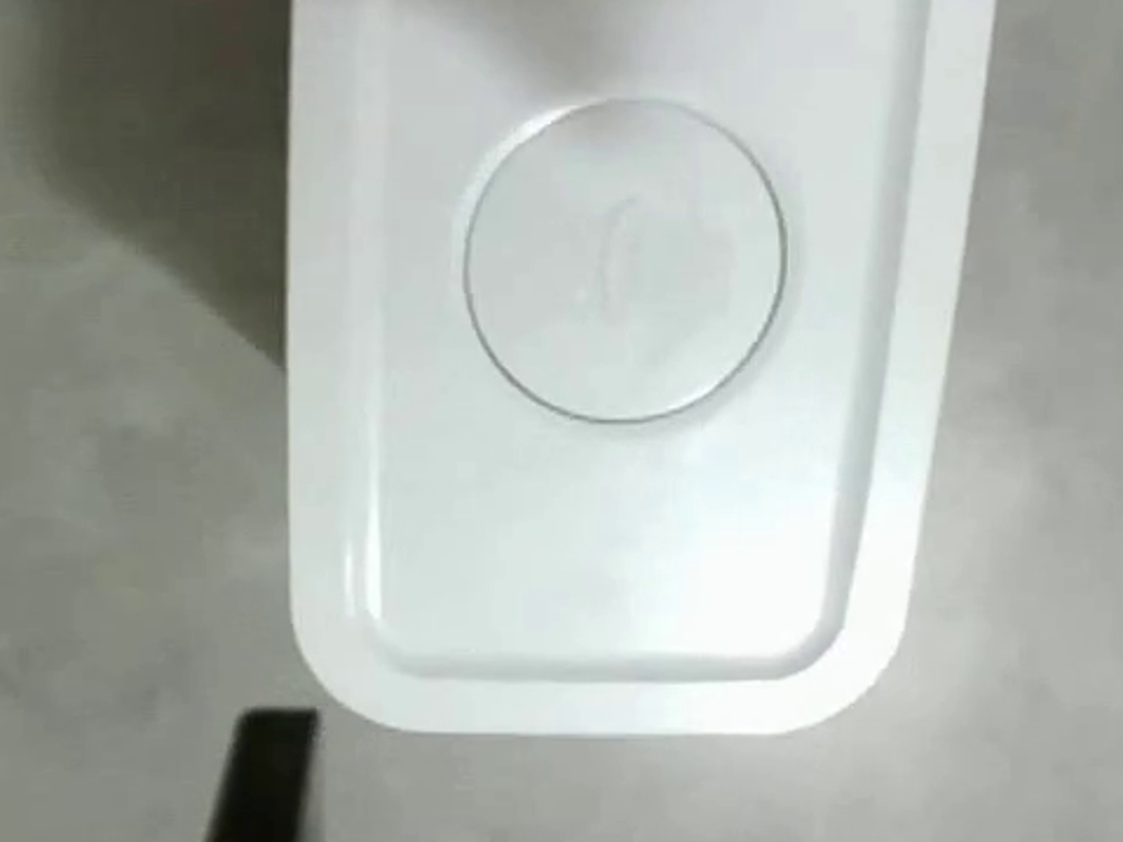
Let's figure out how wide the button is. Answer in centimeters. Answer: 5.0 cm
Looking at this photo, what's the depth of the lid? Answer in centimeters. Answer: 28.4 cm
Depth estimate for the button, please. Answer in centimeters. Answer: 27.1 cm
